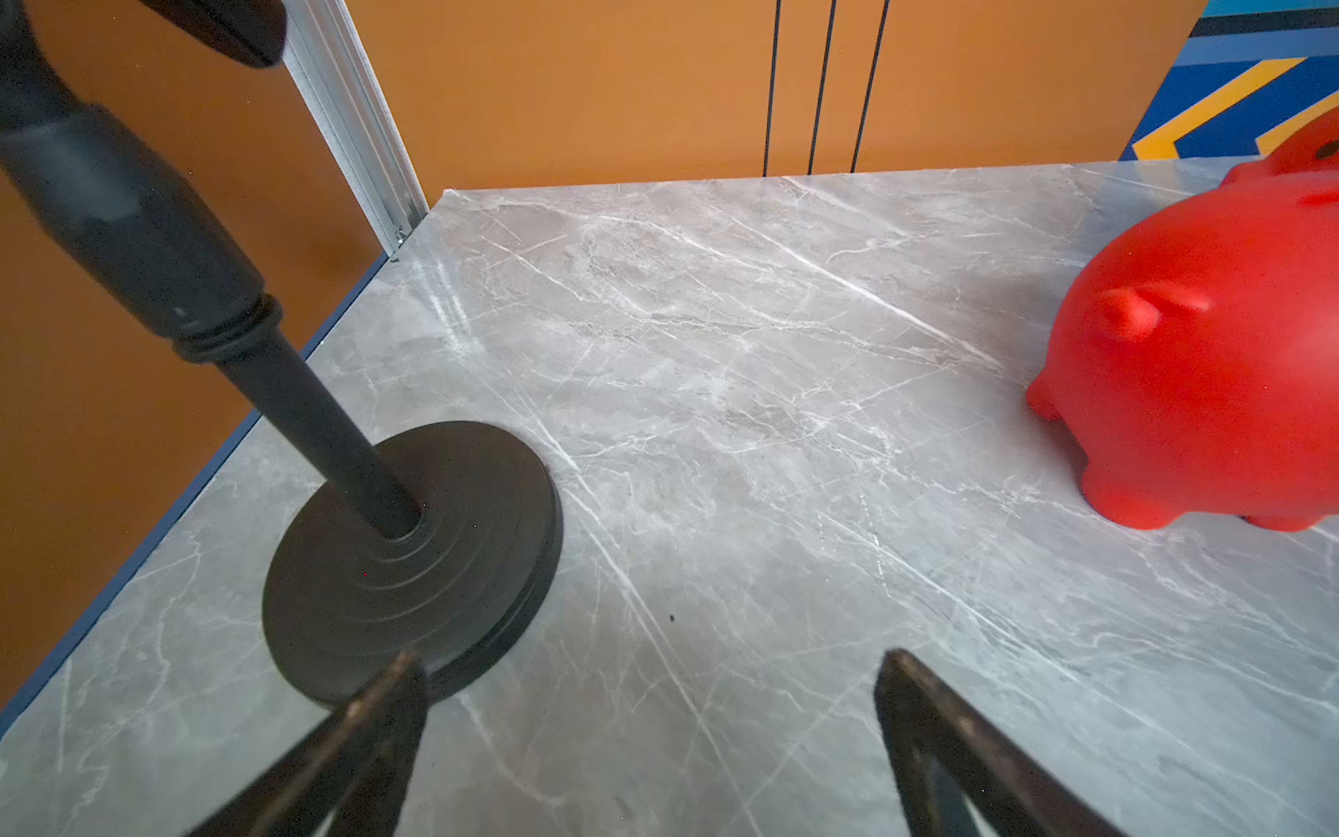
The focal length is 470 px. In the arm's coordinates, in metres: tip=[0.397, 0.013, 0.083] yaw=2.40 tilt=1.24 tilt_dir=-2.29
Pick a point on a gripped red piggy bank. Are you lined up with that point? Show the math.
Gripped red piggy bank: at (1188, 379)
Going straight down, the gripper lands at: (670, 753)
Gap right in the picture ≈ 0.158 m
Gap up in the picture ≈ 0.073 m
Picture right, in the arm's axes = (cos(yaw), sin(yaw)) = (cos(2.40), sin(2.40)) = (-0.737, 0.675)
Picture up, in the arm's axes = (-sin(yaw), cos(yaw)) = (-0.675, -0.737)
Move = gap right × picture right + gap up × picture up = 0.158 × (-0.737, 0.675) + 0.073 × (-0.675, -0.737) = (-0.166, 0.053) m
New position = tip + move = (0.397, 0.013) + (-0.166, 0.053) = (0.231, 0.066) m
Length of the move = √((-0.166)² + 0.053²) = 0.174 m
Lined up (within 0.02 m)? 0.174 ≥ 0.02, so no
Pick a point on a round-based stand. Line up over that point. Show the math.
Round-based stand: at (443, 591)
Going straight down, the gripper lands at: (670, 753)
Gap right in the picture ≈ -0.079 m
Gap up in the picture ≈ 0.043 m
Picture right, in the arm's axes = (cos(yaw), sin(yaw)) = (cos(2.40), sin(2.40)) = (-0.737, 0.675)
Picture up, in the arm's axes = (-sin(yaw), cos(yaw)) = (-0.675, -0.737)
Move = gap right × picture right + gap up × picture up = -0.079 × (-0.737, 0.675) + 0.043 × (-0.675, -0.737) = (0.029, -0.085) m
New position = tip + move = (0.397, 0.013) + (0.029, -0.085) = (0.426, -0.072) m
Length of the move = √(0.029² + (-0.085)²) = 0.090 m
Lined up before the move (within 0.02 m)? 0.090 ≥ 0.02, so no
